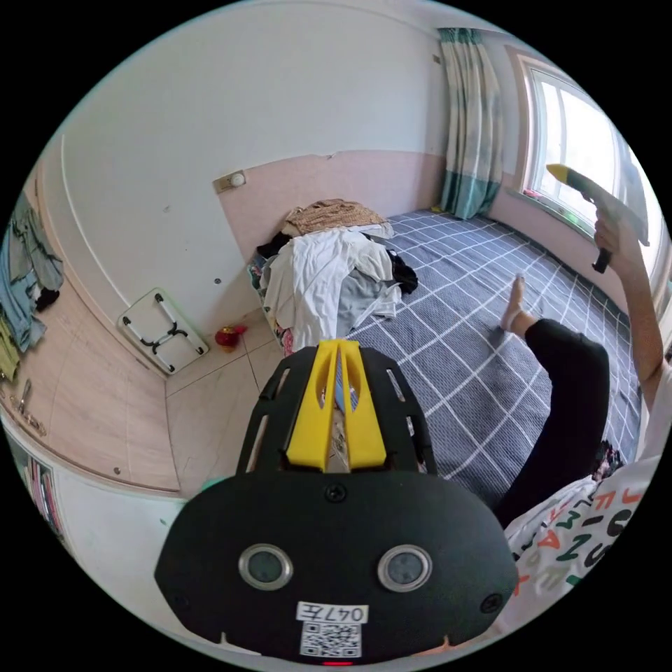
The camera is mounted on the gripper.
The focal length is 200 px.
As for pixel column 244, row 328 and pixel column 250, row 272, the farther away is pixel column 244, row 328.
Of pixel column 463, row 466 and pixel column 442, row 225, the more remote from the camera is pixel column 442, row 225.
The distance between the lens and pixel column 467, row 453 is 0.45 metres.
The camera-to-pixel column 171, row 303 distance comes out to 1.08 metres.
